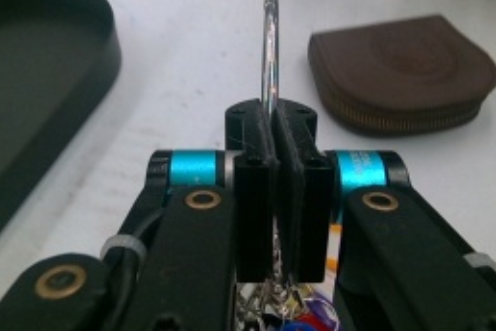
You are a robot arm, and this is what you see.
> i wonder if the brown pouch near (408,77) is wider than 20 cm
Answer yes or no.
No.
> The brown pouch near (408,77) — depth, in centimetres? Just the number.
24.7
